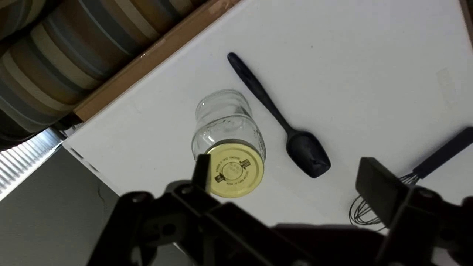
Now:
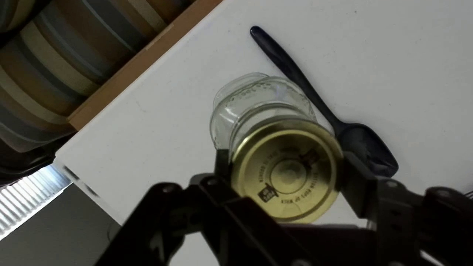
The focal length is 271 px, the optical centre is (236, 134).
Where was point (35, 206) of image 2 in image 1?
[30, 163]
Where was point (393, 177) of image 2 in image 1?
[330, 170]
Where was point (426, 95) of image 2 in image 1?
[360, 113]
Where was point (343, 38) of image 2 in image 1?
[300, 66]
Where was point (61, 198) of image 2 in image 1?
[54, 159]
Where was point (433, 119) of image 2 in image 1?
[363, 130]
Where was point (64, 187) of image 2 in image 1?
[55, 145]
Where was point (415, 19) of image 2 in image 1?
[357, 56]
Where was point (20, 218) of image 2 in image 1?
[17, 174]
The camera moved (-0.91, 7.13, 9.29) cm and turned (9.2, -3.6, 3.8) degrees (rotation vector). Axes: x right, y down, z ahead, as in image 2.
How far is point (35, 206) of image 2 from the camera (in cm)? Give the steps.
Match in image 1: (30, 163)
Lens distortion: small
Corrected for the turn = (30, 163) rotated by (-9.2, 3.6, -3.8) degrees = (53, 219)
Parallax in x = 53 - 35 = 18 px
Pixels from centre = 53 - 236 = -183 px
Depth = (focal length * move right - pixels from centre * move ahead) / parallax = (271 * (-0.91) - (-183) * 9.29) / 18 = (-246.61 - (-1700.07)) / 18 = 1453.46 / 18 = 80.7 cm
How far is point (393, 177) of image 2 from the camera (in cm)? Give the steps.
Match in image 1: (330, 170)
Lens distortion: small
Corrected for the turn = (330, 170) rotated by (-9.2, 3.6, -3.8) degrees = (357, 210)
Parallax in x = 357 - 393 = -36 px
Pixels from centre = 357 - 236 = 121 px
Depth = (focal length * move right - pixels from centre * move ahead) / parallax = (271 * (-0.91) - 121 * 9.29) / (-36) = (-246.61 - 1124.09) / (-36) = -1370.7 / (-36) = 38.1 cm
